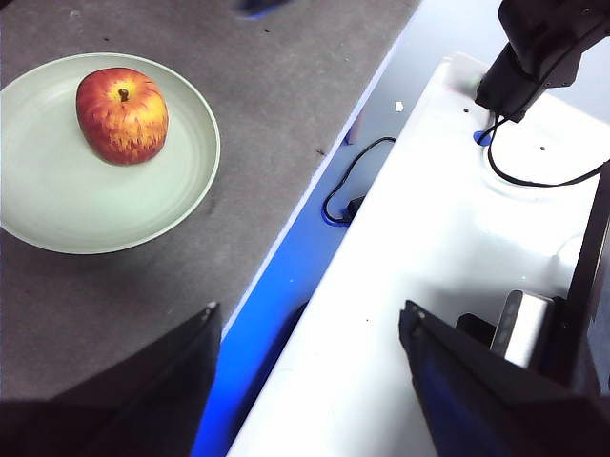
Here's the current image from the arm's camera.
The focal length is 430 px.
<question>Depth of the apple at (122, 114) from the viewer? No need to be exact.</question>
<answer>34 cm</answer>
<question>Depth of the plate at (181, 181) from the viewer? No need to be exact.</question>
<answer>38 cm</answer>
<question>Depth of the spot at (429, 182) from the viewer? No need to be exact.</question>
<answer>43 cm</answer>
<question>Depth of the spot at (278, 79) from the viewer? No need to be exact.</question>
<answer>45 cm</answer>
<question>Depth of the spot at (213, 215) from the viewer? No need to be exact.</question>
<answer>38 cm</answer>
